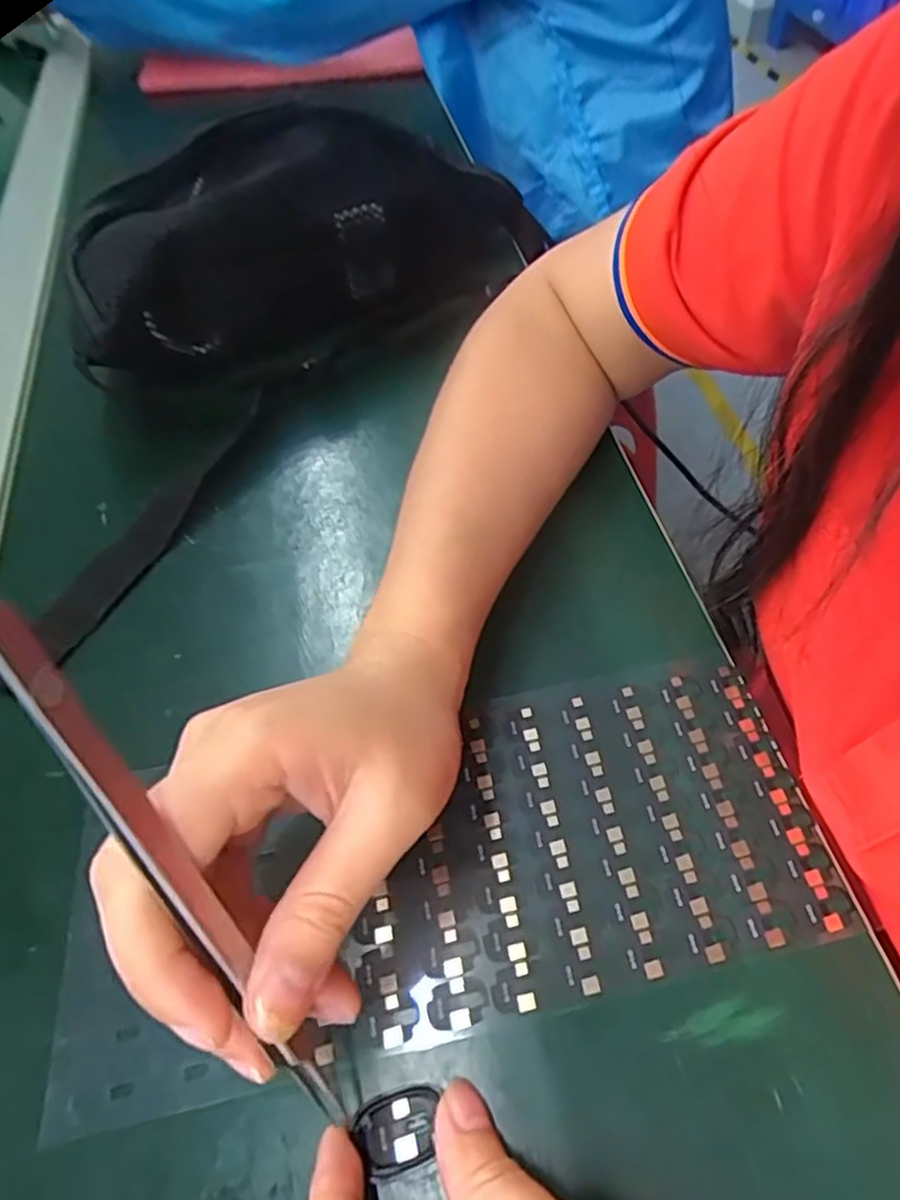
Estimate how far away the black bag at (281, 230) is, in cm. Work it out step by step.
Edge pixels: (83, 362), (511, 182)
True span ~ 26.7 cm
Span in the image = sqrt((511 - 83)**2 + (362 - 182)**2) = 464 px
Focal length ~ 720 px
Depth = focal length * true span / span in the image = 720 * 26.7 / 464 = 41.4 cm
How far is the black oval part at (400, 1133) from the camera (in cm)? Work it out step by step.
Edge pixels: (394, 1091), (394, 1176)
True span ~ 2.4 cm
Span in the image = 1176 - 1091 = 85 px
Depth = focal length * true span / span in the image = 720 * 2.4 / 85 = 20.3 cm
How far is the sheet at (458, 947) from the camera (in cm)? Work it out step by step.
Edge pixels: (39, 1124), (824, 839)
True span ~ 29.1 cm
Span in the image = sqrt((824 - 39)**2 + (1124 - 839)**2) = 835 px
Depth = focal length * true span / span in the image = 720 * 29.1 / 835 = 25.1 cm
